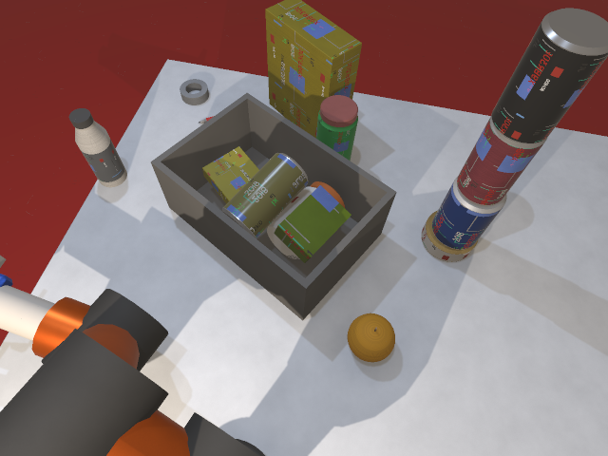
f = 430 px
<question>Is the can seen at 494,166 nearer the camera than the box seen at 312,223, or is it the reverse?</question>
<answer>The can.</answer>
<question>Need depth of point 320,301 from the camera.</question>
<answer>About 66.0 centimetres.</answer>
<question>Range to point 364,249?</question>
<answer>About 69.0 centimetres.</answer>
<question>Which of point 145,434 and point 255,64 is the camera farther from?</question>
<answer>Point 255,64.</answer>
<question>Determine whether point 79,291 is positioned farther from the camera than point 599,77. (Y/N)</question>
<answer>N.</answer>
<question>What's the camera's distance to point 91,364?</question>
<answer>About 31.7 centimetres.</answer>
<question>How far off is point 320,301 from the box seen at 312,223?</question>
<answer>About 13.2 centimetres.</answer>
